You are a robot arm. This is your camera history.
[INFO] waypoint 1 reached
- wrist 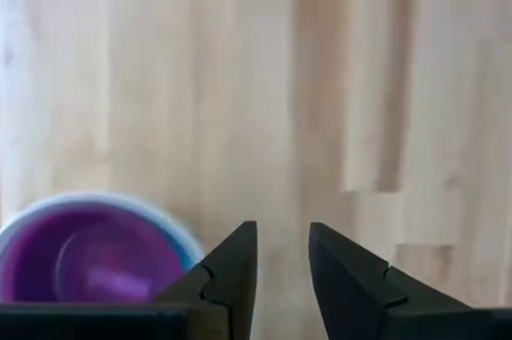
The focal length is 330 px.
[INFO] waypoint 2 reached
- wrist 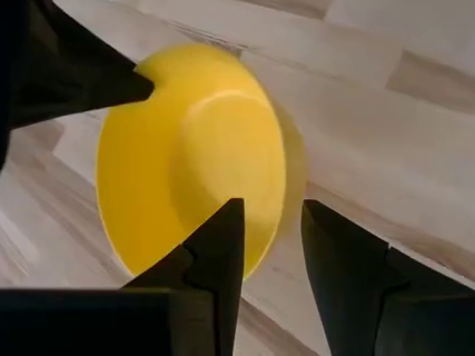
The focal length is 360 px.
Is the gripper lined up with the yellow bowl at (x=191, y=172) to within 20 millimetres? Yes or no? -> no
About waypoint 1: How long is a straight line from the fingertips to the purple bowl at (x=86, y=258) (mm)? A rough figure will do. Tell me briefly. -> 202 millimetres from the fingertips.
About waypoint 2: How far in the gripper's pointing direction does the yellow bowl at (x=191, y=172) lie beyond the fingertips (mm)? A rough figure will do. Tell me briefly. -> Roughly 100 millimetres.
